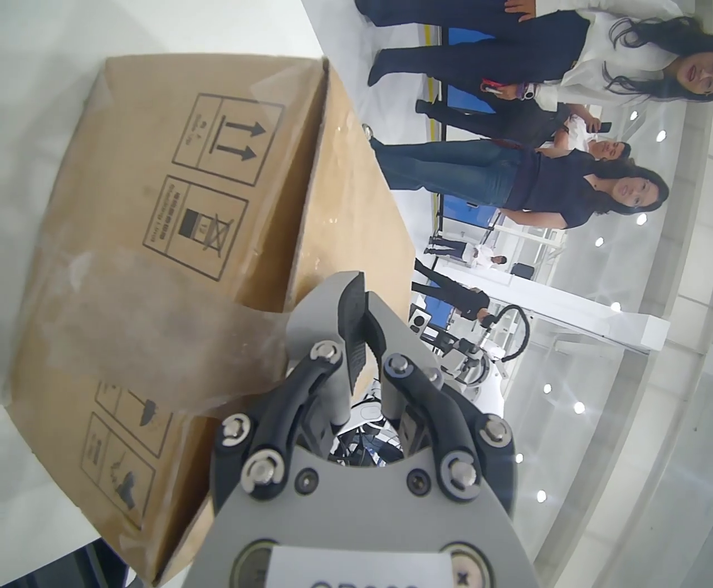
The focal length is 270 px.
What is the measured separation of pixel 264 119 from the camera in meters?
0.100

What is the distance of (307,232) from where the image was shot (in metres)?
0.108

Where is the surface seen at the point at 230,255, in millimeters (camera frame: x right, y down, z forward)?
(-49, -15, 99)

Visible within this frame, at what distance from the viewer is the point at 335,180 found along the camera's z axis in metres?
0.118

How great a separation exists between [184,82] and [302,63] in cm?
6.3

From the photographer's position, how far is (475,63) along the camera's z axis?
119.5cm

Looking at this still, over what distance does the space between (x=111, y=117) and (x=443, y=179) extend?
5.197 feet

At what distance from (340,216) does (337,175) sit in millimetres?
20

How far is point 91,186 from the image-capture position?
13.0 centimetres

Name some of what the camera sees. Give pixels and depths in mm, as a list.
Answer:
- box [166,195]: 112 mm

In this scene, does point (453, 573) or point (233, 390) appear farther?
point (233, 390)

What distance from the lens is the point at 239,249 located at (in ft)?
0.323

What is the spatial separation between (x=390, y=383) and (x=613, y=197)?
1.681m

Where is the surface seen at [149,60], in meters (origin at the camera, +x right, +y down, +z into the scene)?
(-0.111, -0.122, 0.126)

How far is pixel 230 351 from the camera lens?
99 mm

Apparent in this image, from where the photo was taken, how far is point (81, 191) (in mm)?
133

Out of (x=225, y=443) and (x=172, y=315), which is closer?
(x=225, y=443)

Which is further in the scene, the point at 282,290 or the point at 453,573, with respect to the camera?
the point at 282,290
